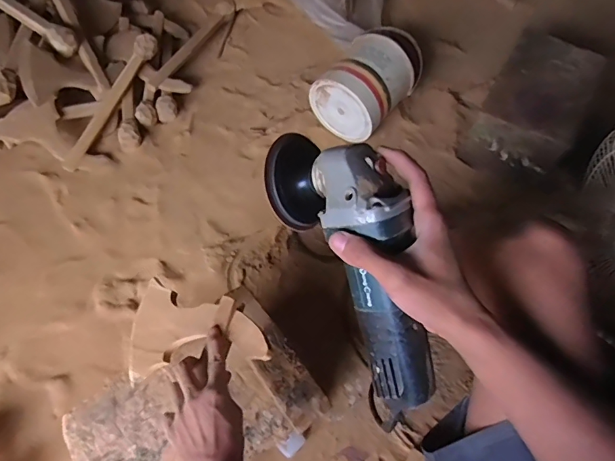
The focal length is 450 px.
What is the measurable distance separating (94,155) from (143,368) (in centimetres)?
63.6

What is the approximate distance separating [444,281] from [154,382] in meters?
0.479

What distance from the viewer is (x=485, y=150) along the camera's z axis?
1012 millimetres

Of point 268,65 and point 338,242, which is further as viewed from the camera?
point 268,65

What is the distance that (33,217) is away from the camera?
0.968m

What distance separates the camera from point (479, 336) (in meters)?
0.361

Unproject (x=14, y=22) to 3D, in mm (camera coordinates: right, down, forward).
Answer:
(-648, -461, 986)

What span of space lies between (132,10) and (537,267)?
1.214 m

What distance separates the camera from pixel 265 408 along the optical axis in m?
0.634

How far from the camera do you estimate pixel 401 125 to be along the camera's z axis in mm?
1129

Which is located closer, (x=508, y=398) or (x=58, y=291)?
(x=508, y=398)

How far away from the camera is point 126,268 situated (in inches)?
36.27

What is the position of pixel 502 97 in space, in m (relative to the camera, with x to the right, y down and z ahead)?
(0.413, -0.281, 0.942)

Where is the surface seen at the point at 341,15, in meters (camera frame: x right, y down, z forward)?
(0.090, -0.563, 1.162)

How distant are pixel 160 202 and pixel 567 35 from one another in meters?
1.560

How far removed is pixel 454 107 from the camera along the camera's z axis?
114.0cm

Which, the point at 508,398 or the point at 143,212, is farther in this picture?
the point at 143,212

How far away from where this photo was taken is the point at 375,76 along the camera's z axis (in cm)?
98.6

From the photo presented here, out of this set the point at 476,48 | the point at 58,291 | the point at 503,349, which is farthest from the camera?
the point at 476,48

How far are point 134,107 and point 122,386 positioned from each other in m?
0.695

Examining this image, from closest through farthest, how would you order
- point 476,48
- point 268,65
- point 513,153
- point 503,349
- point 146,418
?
point 503,349 < point 146,418 < point 513,153 < point 268,65 < point 476,48

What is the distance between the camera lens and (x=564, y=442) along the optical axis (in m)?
0.357

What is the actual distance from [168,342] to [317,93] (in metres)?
0.677
